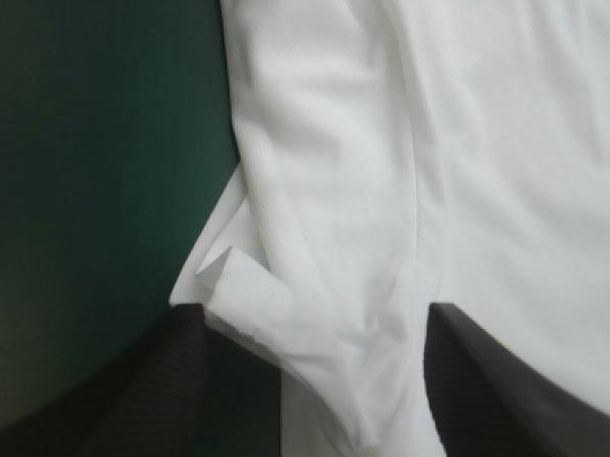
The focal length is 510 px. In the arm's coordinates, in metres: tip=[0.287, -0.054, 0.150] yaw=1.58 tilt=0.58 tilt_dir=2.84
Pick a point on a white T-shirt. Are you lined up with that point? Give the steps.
White T-shirt: at (443, 137)
Spot straight below the gripper: (298, 330)
Offset right in the picture ≈ 0.068 m
Offset up in the picture ≈ 0.073 m
Picture right, in the arm's axes = (cos(yaw), sin(yaw)) = (cos(1.58), sin(1.58)) = (-0.009, 1.000)
Picture up, in the arm's axes = (-sin(yaw), cos(yaw)) = (-1.000, -0.009)
Move = offset right × picture right + offset up × picture up = 0.068 × (-0.009, 1.000) + 0.073 × (-1.000, -0.009) = (-0.074, 0.067) m
Goal = tip + move = (0.287, -0.054) + (-0.074, 0.067) = (0.213, 0.013) m
Distance to move = √((-0.074)² + 0.067²) = 0.100 m
Lined up (within 0.02 m)? 0.100 ≥ 0.02, so no
